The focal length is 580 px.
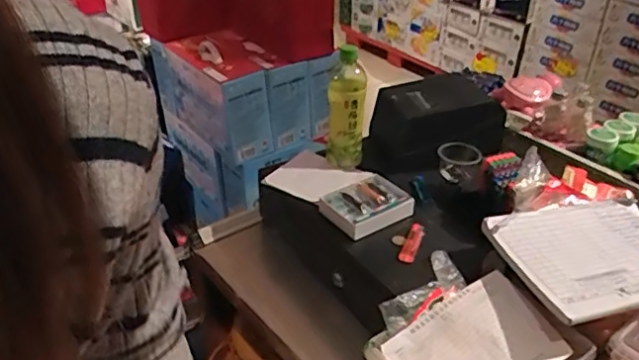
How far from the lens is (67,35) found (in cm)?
24.6

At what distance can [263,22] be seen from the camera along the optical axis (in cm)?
138.7

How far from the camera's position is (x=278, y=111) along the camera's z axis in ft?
4.559

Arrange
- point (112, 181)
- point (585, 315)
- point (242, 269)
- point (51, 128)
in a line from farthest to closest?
point (242, 269) > point (585, 315) > point (112, 181) > point (51, 128)

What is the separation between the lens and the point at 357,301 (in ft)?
2.808

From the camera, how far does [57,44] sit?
9.43 inches

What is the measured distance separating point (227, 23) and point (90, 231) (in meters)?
1.324

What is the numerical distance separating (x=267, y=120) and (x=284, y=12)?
252 millimetres

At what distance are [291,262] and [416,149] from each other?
0.292 metres

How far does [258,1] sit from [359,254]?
0.779 m

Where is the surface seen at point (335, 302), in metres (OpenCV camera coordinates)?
(0.026, 0.192, 0.905)

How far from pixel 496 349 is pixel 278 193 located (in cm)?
46.5

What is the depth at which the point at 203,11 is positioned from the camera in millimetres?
1483

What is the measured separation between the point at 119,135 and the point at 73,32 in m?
0.048

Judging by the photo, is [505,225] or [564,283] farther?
[505,225]

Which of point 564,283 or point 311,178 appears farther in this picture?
point 311,178

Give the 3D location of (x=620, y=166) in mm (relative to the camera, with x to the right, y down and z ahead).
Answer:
(528, -23, 1012)

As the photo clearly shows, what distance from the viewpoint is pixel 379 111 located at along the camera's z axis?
1087mm

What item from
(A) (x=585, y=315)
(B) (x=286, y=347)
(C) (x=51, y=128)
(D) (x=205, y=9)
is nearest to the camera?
(C) (x=51, y=128)

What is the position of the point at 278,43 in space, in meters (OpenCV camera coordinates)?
(-0.098, -0.326, 1.374)

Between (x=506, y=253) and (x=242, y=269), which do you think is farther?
(x=242, y=269)

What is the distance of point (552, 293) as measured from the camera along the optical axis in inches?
27.72

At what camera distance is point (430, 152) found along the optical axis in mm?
969
